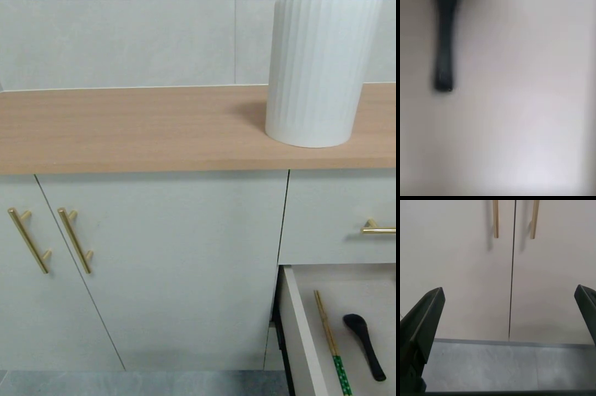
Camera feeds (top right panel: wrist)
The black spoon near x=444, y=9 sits 30.3 centimeters from the camera.
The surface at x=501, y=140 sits 33.6 centimeters from the camera.
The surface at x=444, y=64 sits 30.7 centimeters from the camera.
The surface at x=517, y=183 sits 33.9 centimeters from the camera.
